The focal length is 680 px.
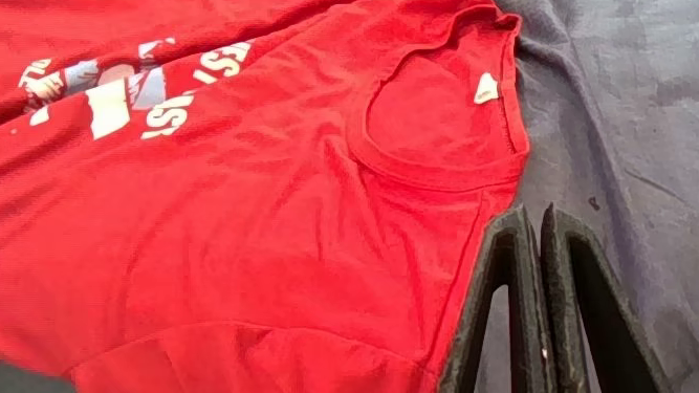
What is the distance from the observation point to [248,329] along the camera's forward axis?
12.32 inches

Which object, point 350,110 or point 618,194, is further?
point 350,110

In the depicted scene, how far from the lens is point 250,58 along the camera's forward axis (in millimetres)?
497

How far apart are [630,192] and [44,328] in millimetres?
287

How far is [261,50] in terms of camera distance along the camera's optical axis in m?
0.501

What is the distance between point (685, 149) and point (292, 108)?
0.238 m

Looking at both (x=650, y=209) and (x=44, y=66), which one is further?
(x=44, y=66)

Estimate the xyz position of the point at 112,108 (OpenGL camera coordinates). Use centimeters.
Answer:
(-14.4, 5.4, -46.0)

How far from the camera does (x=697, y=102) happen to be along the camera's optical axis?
396 millimetres

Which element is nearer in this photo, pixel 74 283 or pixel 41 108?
pixel 74 283

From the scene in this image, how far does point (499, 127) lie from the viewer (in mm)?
373

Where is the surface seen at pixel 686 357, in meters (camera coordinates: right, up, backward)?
(0.139, -0.066, -0.255)

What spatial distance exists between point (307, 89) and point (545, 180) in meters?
0.183

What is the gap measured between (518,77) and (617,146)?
0.095 meters

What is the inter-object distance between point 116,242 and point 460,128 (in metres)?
0.192

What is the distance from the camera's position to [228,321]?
0.319m

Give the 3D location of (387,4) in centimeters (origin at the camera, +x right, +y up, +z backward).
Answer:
(2.9, 13.7, -50.1)

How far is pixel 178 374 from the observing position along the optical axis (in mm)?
314

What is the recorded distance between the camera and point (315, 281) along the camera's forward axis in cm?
32.5

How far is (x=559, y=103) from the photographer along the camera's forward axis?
382 millimetres

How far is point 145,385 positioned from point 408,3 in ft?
1.037
